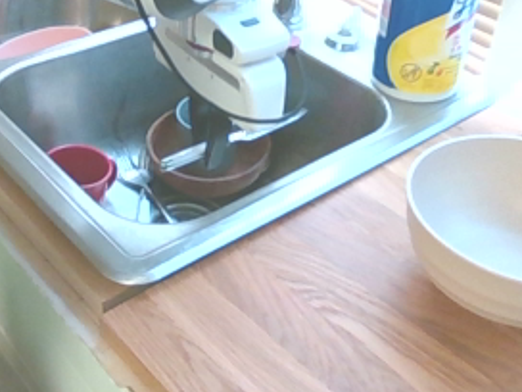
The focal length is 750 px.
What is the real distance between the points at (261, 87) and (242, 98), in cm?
2.7
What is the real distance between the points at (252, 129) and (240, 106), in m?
0.026
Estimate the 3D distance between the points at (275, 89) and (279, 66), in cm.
2.3
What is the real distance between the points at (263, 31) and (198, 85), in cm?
11.8
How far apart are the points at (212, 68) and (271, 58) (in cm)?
7.5
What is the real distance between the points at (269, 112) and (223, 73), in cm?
6.4
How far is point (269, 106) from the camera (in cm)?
75.0
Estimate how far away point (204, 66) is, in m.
0.799
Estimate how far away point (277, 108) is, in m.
0.758
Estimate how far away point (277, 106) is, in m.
0.756
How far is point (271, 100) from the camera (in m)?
0.748
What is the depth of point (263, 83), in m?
0.734
